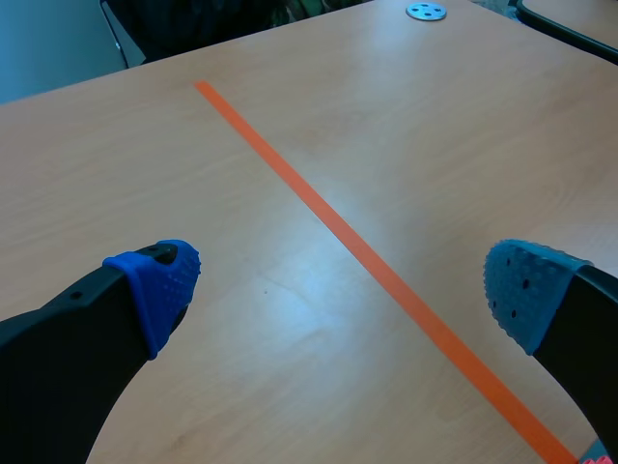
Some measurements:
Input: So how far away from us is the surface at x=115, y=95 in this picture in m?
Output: 0.510 meters.
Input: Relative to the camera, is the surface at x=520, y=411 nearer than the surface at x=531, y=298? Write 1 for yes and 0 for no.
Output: 0
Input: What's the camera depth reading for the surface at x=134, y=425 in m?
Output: 0.271 meters.
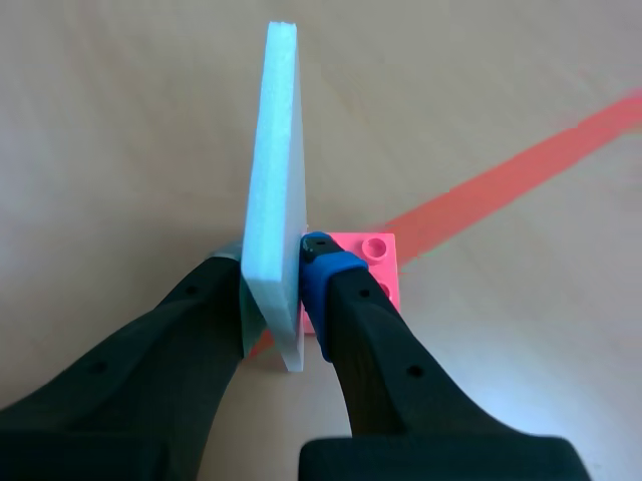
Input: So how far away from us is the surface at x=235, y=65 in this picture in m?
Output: 0.210 meters.
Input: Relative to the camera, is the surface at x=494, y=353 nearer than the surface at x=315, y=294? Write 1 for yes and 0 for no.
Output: 0
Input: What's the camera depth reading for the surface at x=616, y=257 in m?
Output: 0.198 meters.
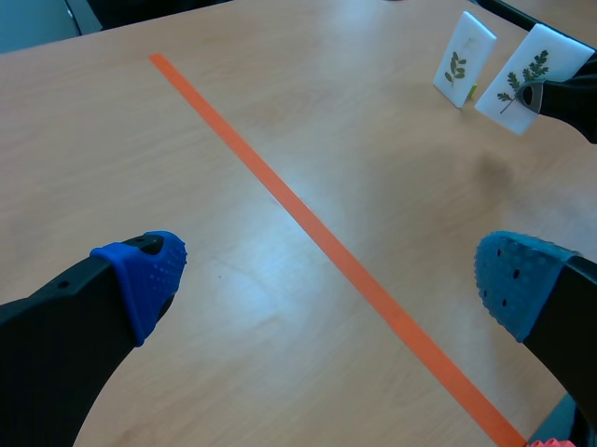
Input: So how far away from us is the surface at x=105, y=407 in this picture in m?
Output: 0.252 meters.
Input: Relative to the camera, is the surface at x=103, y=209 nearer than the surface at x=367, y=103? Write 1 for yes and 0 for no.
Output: 1
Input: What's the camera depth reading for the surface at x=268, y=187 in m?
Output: 0.372 meters.
